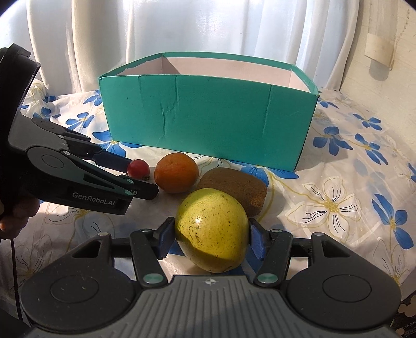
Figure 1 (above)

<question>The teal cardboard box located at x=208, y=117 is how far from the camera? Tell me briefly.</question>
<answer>Around 0.218 metres.</answer>
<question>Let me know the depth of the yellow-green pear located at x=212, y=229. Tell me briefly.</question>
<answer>0.109 metres or so.</answer>
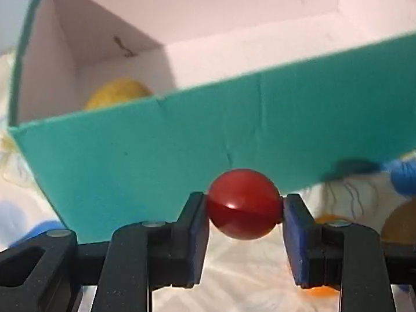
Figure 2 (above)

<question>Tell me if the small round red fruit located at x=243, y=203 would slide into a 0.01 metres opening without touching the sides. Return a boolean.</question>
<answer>false</answer>
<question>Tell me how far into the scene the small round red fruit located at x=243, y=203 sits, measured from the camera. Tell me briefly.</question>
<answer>Depth: 0.131 metres.</answer>
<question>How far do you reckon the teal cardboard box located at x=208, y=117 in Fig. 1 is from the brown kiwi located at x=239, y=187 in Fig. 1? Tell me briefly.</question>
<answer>0.095 metres or so.</answer>
